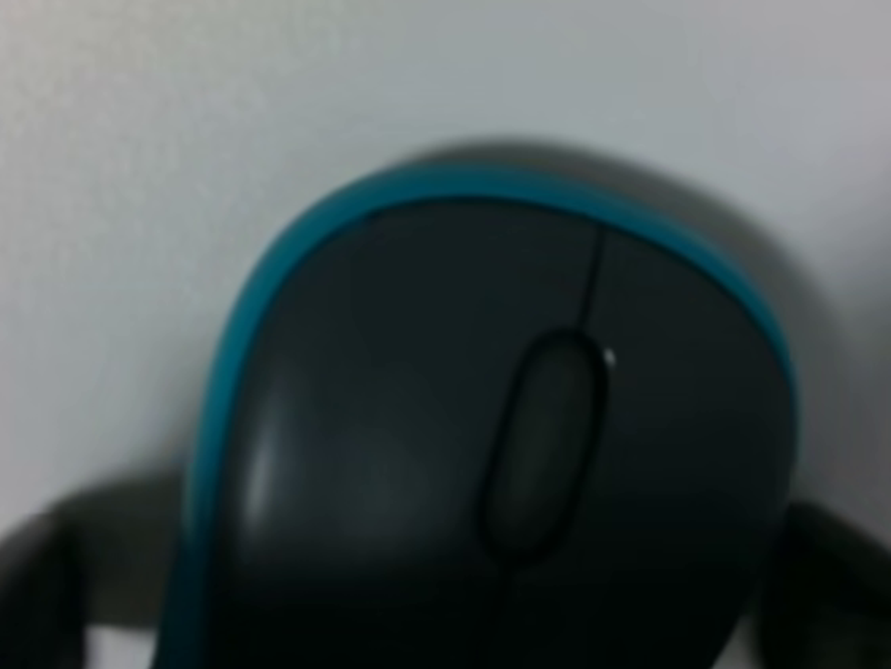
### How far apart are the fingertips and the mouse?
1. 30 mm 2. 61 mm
1

